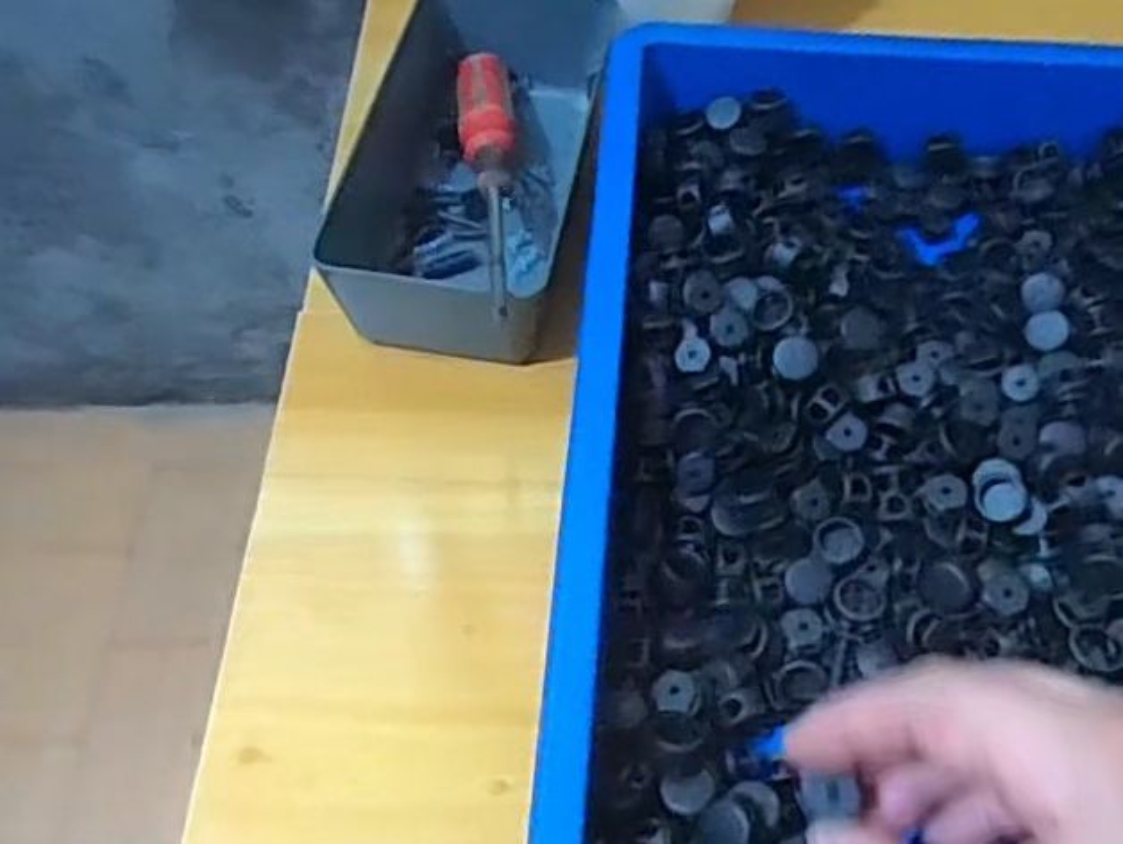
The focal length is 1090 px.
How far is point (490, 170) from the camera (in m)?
0.437
